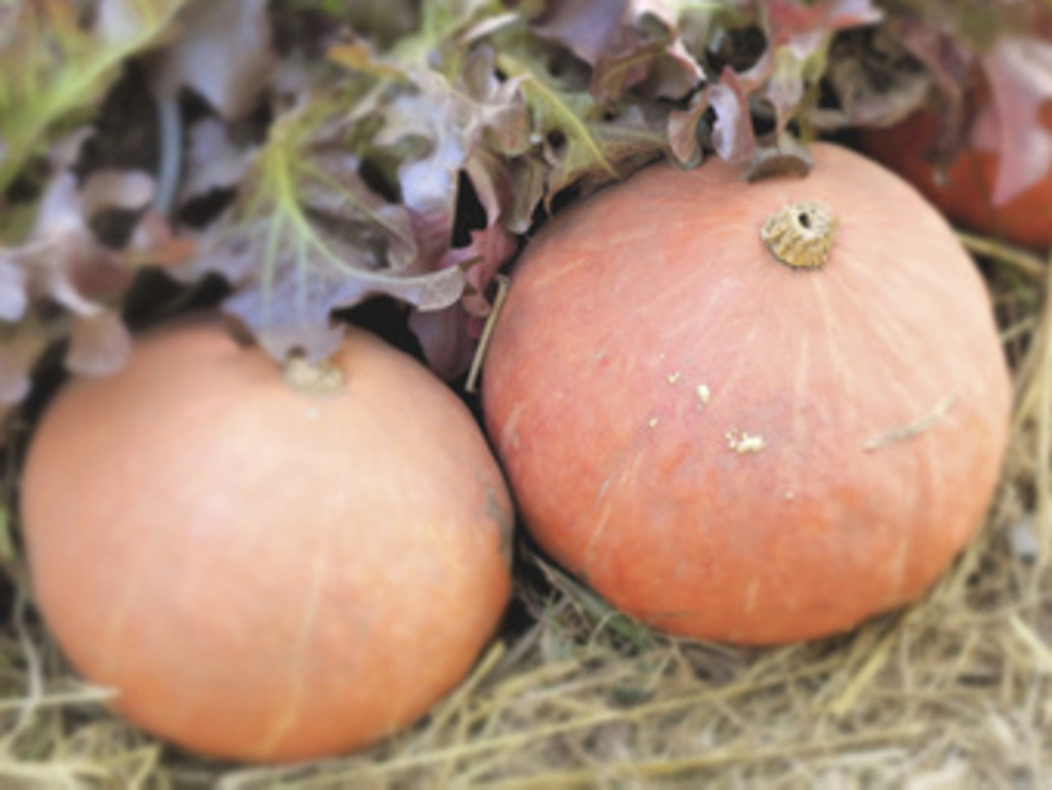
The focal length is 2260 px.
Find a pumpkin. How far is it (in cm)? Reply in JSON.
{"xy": [748, 399], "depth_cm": 89.2}
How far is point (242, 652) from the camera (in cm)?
85.2
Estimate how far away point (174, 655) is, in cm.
85.2
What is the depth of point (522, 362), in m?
0.925
